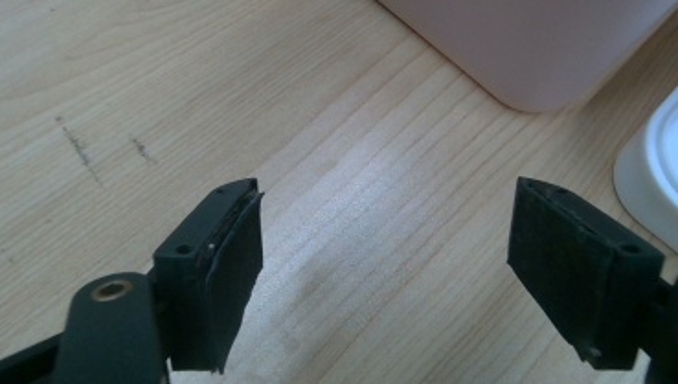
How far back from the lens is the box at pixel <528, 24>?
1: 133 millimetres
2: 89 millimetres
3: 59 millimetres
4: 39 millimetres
1
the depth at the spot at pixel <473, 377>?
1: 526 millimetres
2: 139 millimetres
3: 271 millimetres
2
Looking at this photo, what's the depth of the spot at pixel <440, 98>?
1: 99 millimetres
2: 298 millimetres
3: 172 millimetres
3
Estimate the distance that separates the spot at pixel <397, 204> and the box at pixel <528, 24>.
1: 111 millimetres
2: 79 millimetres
2
